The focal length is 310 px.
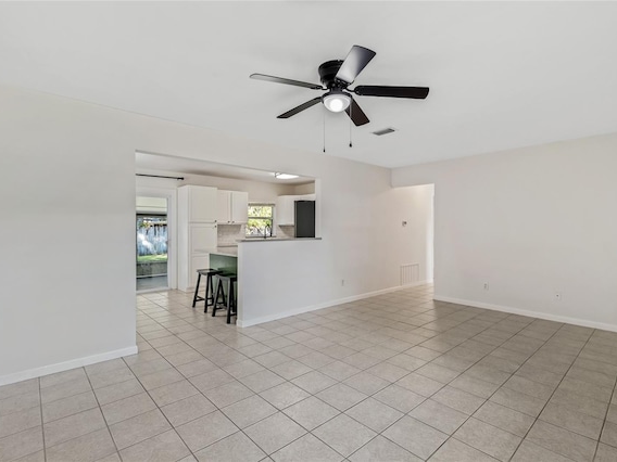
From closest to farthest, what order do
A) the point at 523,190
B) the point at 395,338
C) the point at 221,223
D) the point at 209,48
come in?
1. the point at 209,48
2. the point at 395,338
3. the point at 523,190
4. the point at 221,223

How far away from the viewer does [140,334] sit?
4.04 meters

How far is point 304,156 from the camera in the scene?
16.5 ft

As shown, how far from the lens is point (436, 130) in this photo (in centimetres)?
398

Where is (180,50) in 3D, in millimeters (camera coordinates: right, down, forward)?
(-925, -1314, 2259)

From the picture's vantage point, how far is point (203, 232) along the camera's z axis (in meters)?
6.77

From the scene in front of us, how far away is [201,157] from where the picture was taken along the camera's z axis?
12.8 ft

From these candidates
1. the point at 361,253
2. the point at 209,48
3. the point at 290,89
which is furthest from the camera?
the point at 361,253

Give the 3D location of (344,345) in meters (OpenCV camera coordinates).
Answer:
(0.43, 1.35, 3.61)

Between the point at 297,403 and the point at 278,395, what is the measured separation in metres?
0.20

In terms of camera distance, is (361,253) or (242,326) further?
(361,253)

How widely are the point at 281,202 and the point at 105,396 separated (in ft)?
19.5

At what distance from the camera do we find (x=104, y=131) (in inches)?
128

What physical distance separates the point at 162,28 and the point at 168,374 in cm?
284

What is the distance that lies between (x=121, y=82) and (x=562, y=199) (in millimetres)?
5694

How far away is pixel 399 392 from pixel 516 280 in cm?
353

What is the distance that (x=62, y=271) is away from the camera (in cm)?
304

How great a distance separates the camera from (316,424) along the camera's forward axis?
2.15m

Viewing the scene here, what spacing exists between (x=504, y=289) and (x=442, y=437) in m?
3.86

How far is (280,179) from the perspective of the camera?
7.58m

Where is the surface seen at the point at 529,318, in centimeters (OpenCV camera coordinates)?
(339, 134, 463)

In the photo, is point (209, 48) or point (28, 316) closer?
point (209, 48)

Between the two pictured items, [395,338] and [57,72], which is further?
[395,338]
